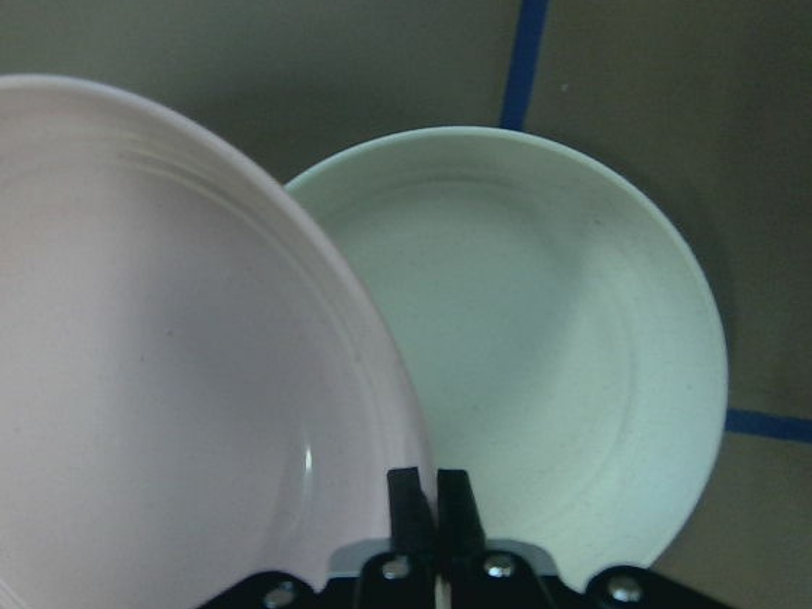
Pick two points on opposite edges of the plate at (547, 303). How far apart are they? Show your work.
True size ≈ 17.5 cm
Opposite edges: (440, 129), (666, 546)
Size in the image = √((666 − 440)² + (546 − 129)²) = 474 px
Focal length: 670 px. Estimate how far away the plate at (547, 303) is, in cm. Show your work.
Depth = focal length × true size / size in the image = 670 × 17.5 / 474 = 24.7 cm
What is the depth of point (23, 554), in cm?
19.4
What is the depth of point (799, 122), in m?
0.25
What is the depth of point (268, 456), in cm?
18.3
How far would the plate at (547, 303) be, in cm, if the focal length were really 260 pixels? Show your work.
Depth = focal length × true size / size in the image = 260 × 17.5 / 474 = 9.6 cm
